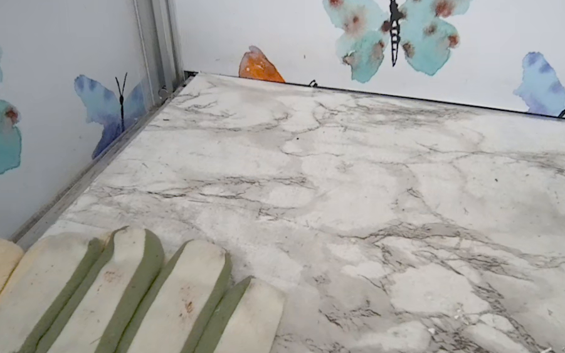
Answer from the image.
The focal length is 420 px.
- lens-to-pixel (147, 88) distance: 50.0 cm
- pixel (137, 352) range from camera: 20.9 cm
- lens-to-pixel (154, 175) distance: 35.0 cm
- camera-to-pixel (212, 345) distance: 22.1 cm
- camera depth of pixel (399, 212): 31.5 cm
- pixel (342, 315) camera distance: 24.3 cm
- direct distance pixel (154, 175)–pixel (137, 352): 16.8 cm
